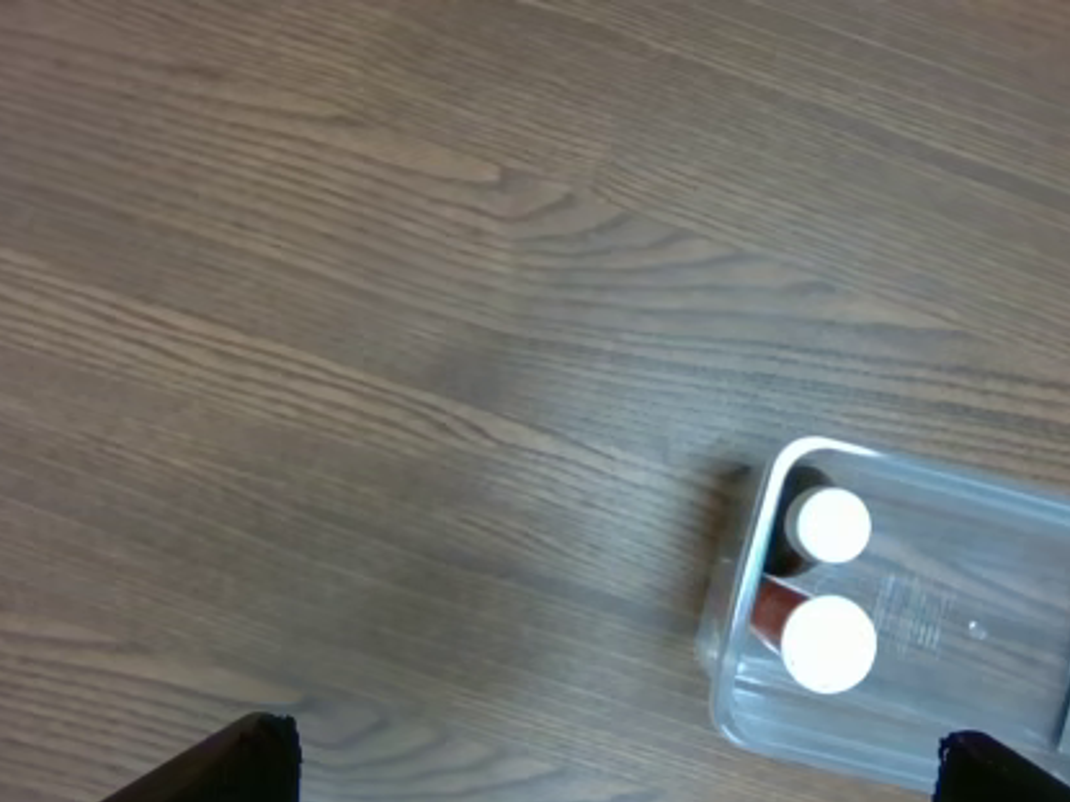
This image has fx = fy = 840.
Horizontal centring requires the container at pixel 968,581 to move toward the left.
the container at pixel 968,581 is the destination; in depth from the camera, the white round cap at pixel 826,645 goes farther
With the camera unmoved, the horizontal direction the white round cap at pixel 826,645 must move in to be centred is left.
